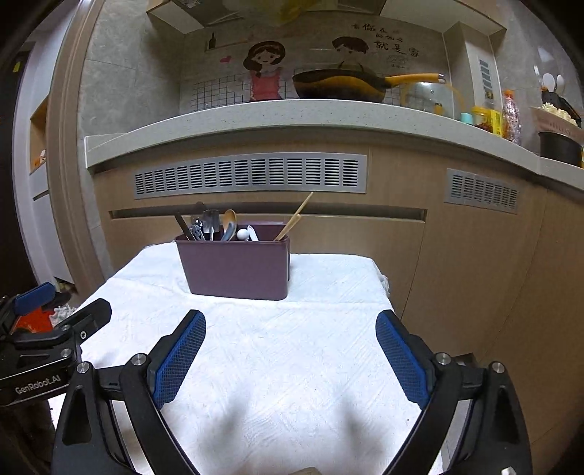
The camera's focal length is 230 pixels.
| distance camera to the point at (121, 338) | 247 mm |
| deeper object, the point at (302, 357) vs the point at (137, 288) | the point at (137, 288) |
| the point at (429, 129) depth (from camera) | 331 mm |
| depth reading for the point at (255, 91) | 819 mm |
| the point at (121, 338)–the point at (429, 129) distance | 643 mm |
| the point at (320, 392) camera range | 201 mm |
